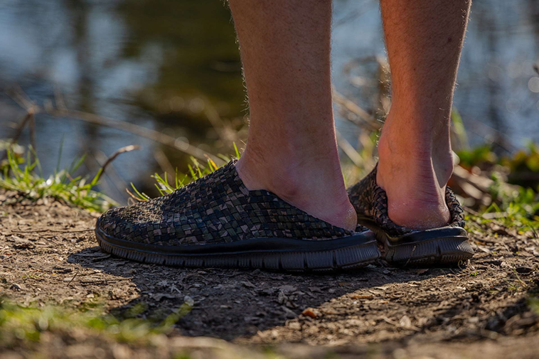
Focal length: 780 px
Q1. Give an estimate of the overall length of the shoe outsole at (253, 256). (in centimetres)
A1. approx. 28.2 cm

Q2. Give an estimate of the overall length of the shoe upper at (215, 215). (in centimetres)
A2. approx. 27.3 cm

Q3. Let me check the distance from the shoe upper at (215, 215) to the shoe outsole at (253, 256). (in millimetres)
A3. approx. 57 mm

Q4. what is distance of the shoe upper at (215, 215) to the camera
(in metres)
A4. approx. 0.805 m

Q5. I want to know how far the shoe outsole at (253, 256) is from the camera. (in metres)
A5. approx. 0.798 m

